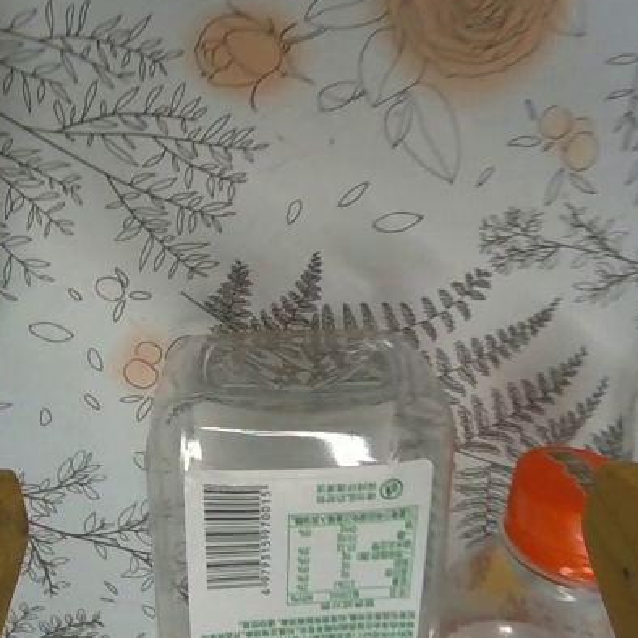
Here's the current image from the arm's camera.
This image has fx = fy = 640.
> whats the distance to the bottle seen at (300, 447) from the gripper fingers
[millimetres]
39
